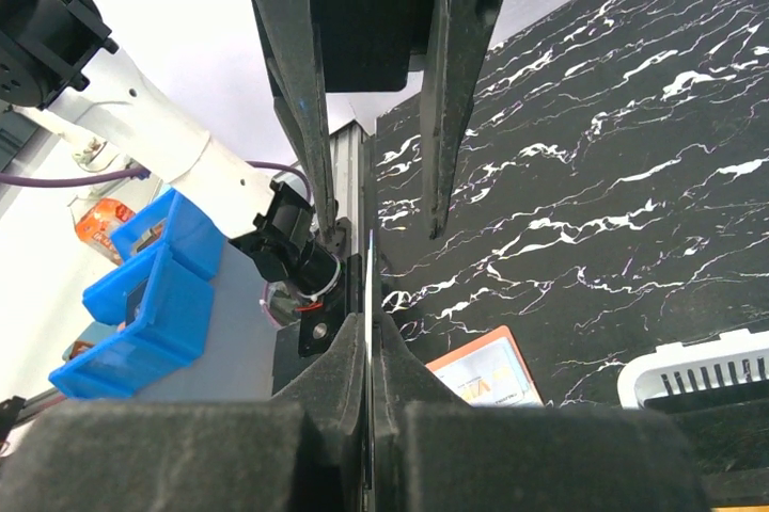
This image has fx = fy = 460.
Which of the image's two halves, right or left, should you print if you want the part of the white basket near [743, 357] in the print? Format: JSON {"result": "right"}
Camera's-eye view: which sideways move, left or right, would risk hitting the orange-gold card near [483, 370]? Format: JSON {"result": "right"}
